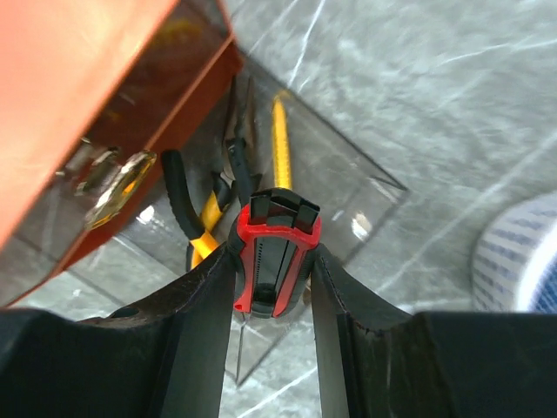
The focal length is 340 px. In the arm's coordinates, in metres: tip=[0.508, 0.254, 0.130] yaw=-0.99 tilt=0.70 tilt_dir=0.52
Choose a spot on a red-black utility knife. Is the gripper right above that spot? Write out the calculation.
Red-black utility knife: at (271, 270)
Going straight down, the gripper lands at: (272, 249)
Error right in the image ≈ 0.000 m
Error up in the image ≈ -0.006 m
Image right, in the arm's axes = (cos(yaw), sin(yaw)) = (cos(-0.99), sin(-0.99)) = (0.549, -0.836)
Image up, in the arm's axes = (-sin(yaw), cos(yaw)) = (0.836, 0.549)
Move = error right × image right + error up × image up = 0.000 × (0.549, -0.836) + (-0.006) × (0.836, 0.549) = (-0.005, -0.003) m
New position = tip + move = (0.508, 0.254) + (-0.005, -0.003) = (0.503, 0.251) m
Length of the move = √((-0.005)² + (-0.003)²) = 0.006 m
Lined up (within 0.02 m)? 0.006 < 0.02, so yes
